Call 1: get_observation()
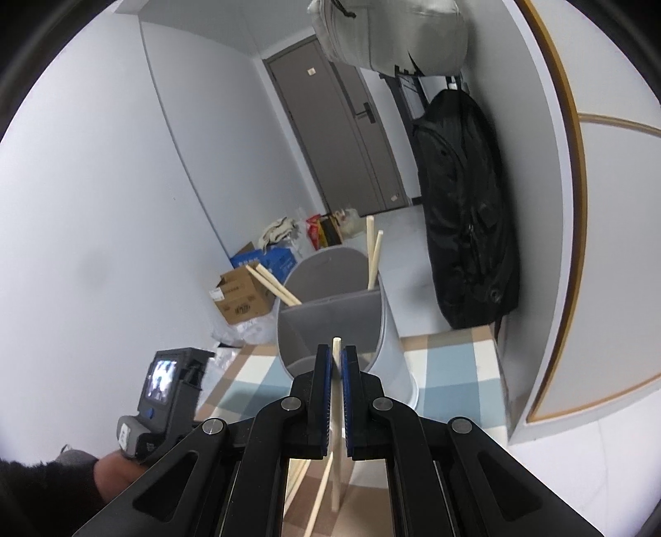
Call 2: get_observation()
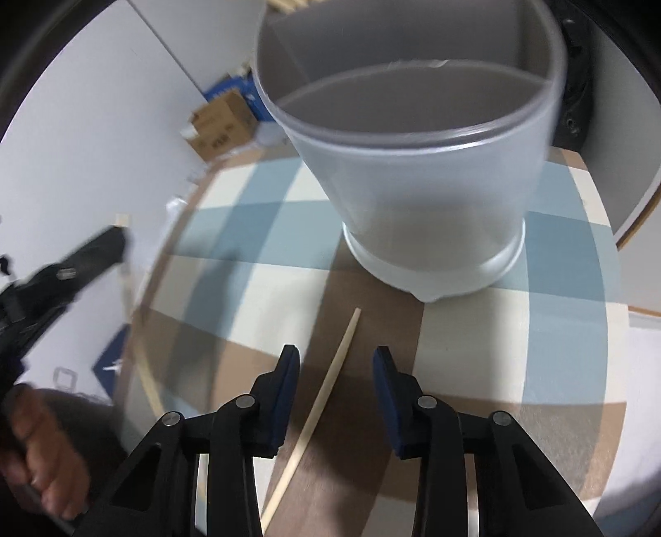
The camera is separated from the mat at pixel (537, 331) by 102 mm.
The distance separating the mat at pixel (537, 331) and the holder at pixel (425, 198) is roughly 99 mm.
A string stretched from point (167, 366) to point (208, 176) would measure 235 mm.
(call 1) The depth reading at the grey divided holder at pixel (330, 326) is 245 mm.
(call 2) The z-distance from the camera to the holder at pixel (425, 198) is 66 mm.
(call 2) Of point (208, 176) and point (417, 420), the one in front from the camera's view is point (417, 420).
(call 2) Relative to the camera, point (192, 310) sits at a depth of 186 mm.
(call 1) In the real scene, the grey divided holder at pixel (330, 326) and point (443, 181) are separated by 259 mm, point to point.
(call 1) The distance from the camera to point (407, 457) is 53 mm.
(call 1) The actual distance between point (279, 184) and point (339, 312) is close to 2071 mm.
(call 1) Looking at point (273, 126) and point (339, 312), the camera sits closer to point (339, 312).
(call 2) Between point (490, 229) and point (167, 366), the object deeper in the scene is point (167, 366).
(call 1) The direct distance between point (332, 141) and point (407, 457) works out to 2599 mm.
